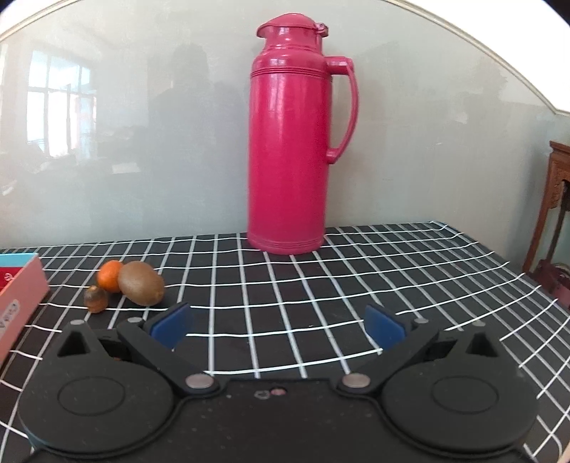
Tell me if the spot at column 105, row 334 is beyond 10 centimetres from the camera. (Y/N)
N
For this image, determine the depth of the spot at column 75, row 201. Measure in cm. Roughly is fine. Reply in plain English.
The range from the camera to the spot at column 75, row 201 is 42 centimetres.
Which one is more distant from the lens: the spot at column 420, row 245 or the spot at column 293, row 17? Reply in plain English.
Between the spot at column 293, row 17 and the spot at column 420, row 245, the one that lies farther from the camera is the spot at column 420, row 245.
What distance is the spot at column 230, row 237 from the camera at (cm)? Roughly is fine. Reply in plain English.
Measured from the camera, the spot at column 230, row 237 is 47 centimetres away.
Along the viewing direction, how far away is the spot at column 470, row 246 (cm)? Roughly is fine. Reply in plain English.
The z-distance from the camera to the spot at column 470, row 246 is 45 centimetres.
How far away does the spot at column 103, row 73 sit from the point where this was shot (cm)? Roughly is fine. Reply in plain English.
Judging by eye, the spot at column 103, row 73 is 34 centimetres from the camera.
